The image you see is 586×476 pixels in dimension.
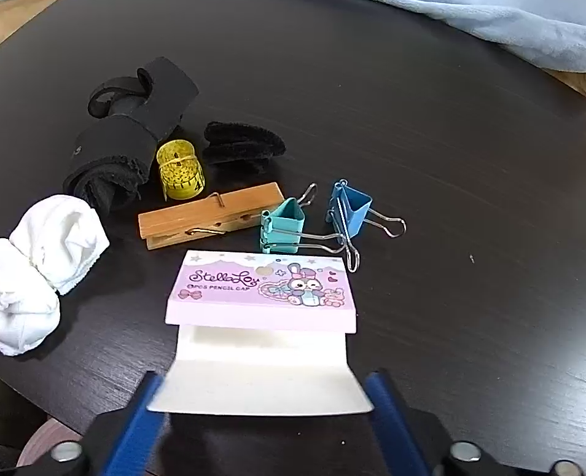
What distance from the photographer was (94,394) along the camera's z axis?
12.0 cm

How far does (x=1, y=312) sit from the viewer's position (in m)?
0.11

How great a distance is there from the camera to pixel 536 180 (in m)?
0.20

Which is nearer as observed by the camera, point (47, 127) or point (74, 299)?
point (74, 299)

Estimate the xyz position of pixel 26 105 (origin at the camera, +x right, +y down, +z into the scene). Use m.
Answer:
(-0.181, -0.099, 0.204)

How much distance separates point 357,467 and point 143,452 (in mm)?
76

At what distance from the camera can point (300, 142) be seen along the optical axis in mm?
192

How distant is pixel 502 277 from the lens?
16.1 centimetres

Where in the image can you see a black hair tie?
(242,144)

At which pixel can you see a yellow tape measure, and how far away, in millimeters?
(179, 169), 160 millimeters

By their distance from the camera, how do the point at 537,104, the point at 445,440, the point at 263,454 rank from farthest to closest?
the point at 537,104, the point at 263,454, the point at 445,440

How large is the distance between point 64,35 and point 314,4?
22.2cm

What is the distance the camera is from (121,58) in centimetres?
23.2

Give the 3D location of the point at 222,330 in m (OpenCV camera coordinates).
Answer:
(-0.025, 0.033, 0.131)

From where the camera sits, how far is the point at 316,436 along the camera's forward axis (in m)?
0.12

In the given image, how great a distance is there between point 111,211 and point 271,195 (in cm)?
7.4

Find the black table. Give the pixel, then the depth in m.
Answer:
[479,180], 0.192 m

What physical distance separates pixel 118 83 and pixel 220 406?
16.1cm

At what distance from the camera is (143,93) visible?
0.17m

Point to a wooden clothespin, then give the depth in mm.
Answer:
(212, 223), 151 mm

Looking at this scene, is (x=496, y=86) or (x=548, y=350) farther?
(x=496, y=86)

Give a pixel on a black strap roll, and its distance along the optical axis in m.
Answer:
(132,144), 0.147 m
